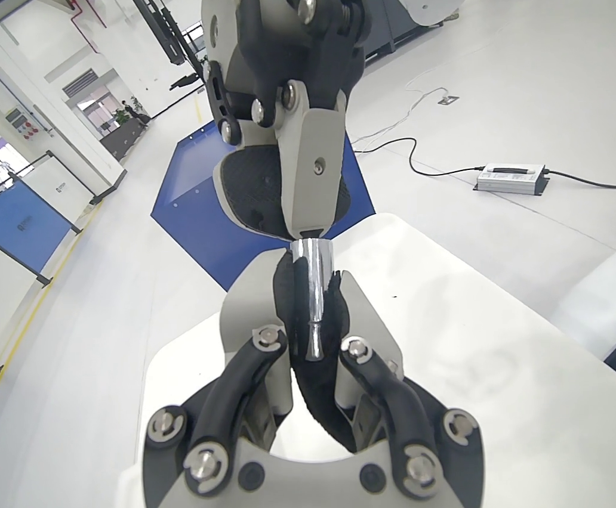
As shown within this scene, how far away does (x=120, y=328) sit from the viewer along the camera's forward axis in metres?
1.940

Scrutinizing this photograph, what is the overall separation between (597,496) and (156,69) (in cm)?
768.1

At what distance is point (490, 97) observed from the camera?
2.005m

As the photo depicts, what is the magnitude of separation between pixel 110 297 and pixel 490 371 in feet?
9.120

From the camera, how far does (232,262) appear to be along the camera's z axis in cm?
63.8

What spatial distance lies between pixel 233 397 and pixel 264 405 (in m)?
0.014

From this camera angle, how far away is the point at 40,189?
4.286 m

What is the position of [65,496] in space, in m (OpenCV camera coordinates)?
(-1.118, 1.104, 1.132)

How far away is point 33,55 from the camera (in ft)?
15.735

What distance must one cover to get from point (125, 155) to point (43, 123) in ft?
7.042

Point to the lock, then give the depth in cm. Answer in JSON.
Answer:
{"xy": [312, 302], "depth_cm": 11.3}

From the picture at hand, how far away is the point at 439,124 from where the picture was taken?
2043mm

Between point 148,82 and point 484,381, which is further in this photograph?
point 148,82

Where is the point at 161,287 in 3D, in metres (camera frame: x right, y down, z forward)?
(-1.076, 0.247, 2.090)

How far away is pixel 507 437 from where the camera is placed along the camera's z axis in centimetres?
25.1

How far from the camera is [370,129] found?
8.215 ft

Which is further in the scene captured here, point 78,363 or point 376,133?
point 376,133
